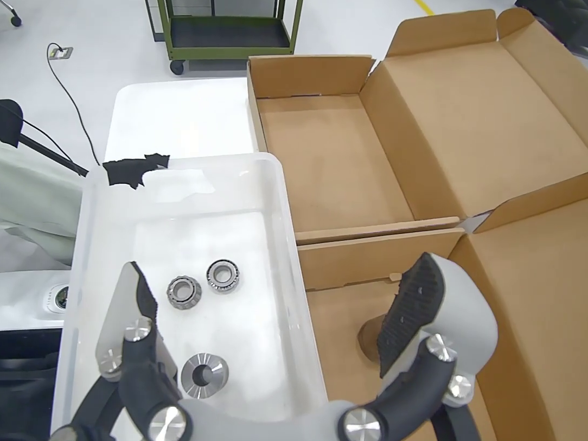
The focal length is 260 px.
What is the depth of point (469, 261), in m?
0.278
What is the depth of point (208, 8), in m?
1.331
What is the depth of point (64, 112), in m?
1.210
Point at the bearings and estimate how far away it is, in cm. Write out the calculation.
Position in the image: (183, 293)
Endpoints: (170, 302), (198, 282)
Size in the image = √((198 − 170)² + (302 − 282)²) = 34 px
Actual size ≈ 3.7 cm
Depth = focal length × actual size / size in the image = 260 × 3.7 / 34 = 28.3 cm
